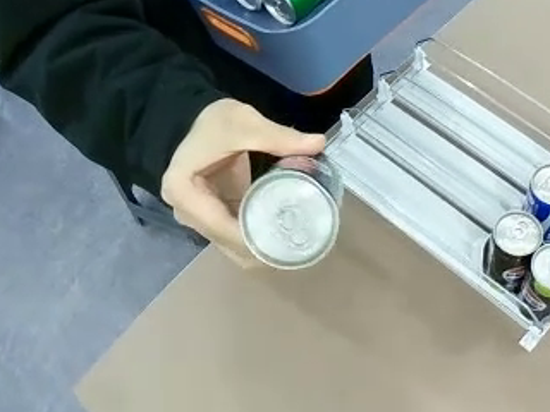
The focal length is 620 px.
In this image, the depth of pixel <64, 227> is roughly 198.0 centimetres.
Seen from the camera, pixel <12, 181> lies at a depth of 213.0 centimetres.
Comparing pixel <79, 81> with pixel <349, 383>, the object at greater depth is pixel <349, 383>.
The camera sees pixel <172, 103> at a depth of 49.6 centimetres.
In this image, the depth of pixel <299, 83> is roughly 59.8 centimetres.
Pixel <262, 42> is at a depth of 55.7 centimetres.
